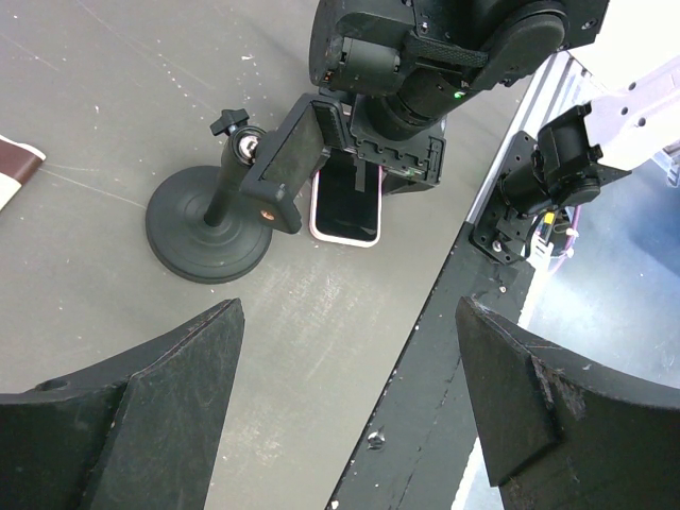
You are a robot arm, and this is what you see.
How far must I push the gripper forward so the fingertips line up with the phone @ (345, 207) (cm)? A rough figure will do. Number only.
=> 24
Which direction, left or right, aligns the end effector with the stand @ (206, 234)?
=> left
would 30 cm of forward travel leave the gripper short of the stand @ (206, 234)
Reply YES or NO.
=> NO
